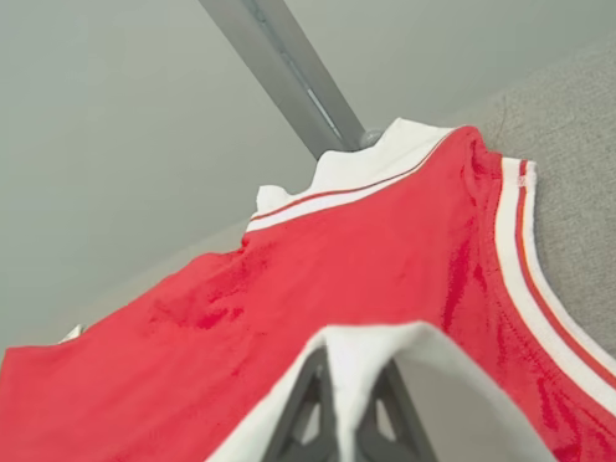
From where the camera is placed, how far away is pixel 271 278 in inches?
13.82

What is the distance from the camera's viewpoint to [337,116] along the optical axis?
728mm

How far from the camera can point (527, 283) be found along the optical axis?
23.6cm

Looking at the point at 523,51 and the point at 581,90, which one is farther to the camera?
the point at 523,51

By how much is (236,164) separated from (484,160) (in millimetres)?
501

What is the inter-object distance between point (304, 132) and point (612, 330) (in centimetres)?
56.0

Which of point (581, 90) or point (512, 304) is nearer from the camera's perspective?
point (512, 304)

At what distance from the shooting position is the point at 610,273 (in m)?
0.230

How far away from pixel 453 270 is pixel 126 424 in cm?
20.3

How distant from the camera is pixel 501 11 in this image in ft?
2.118

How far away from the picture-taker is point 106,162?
2.573ft

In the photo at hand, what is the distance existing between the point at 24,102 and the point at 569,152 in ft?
2.110

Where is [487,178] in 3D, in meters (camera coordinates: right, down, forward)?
(0.086, -0.025, 0.298)

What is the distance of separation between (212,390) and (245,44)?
465mm

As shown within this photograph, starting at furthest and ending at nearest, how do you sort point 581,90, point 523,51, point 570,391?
point 523,51 → point 581,90 → point 570,391

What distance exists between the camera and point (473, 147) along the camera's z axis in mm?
320

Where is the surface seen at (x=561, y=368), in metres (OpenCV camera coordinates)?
(0.087, 0.047, 0.203)

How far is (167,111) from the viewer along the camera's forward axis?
73.5cm

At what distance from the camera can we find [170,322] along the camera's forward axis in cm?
38.8

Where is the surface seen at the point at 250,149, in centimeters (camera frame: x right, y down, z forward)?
(-6.9, -9.6, 76.0)

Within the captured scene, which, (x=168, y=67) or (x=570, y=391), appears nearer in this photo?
(x=570, y=391)

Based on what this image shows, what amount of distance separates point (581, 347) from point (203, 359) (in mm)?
206

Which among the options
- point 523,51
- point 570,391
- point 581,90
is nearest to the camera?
point 570,391
